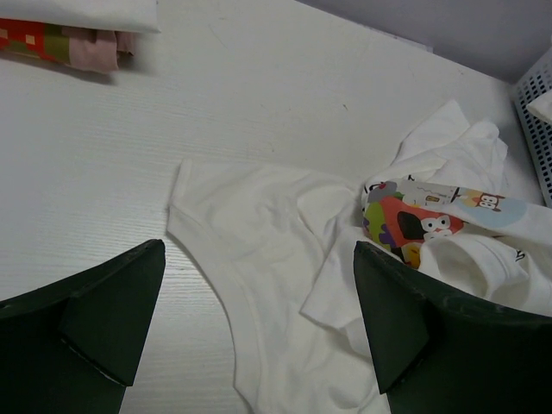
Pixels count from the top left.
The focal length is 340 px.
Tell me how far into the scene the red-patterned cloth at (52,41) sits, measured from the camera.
0.300 metres, roughly.
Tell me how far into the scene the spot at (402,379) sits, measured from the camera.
0.094 metres, roughly.
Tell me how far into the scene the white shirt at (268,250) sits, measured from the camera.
0.341 metres, roughly.
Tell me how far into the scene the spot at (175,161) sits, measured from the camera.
0.341 metres, roughly.
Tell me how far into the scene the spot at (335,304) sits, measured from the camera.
0.333 metres, roughly.
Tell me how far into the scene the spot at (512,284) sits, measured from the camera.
0.309 metres, roughly.
